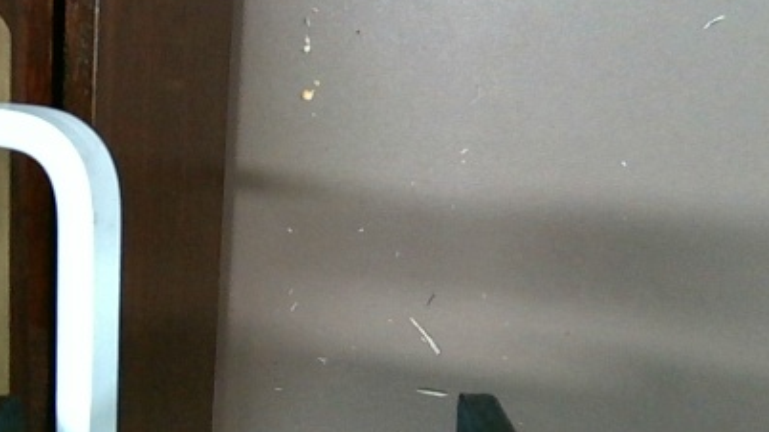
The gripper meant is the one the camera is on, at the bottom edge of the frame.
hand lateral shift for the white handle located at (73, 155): left 2.9 cm
